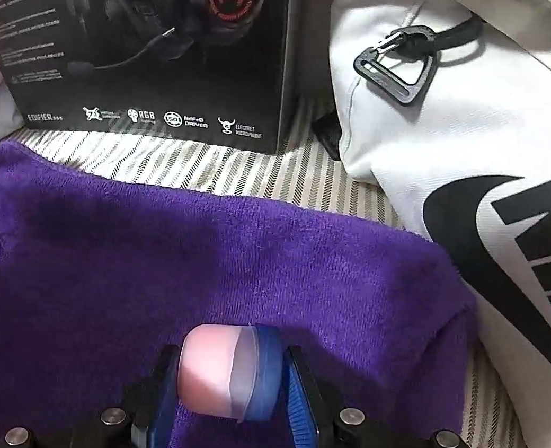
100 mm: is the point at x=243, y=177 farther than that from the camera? yes
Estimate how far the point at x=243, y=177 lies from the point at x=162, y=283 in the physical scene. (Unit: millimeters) Roughly 81 mm in a straight line.
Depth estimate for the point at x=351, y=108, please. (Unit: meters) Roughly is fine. I'd say 0.15 m.
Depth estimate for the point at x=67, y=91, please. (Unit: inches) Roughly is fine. Around 7 in.
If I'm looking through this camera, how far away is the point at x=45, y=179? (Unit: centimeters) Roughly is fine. Around 13 cm.
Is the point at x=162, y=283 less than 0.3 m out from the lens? yes
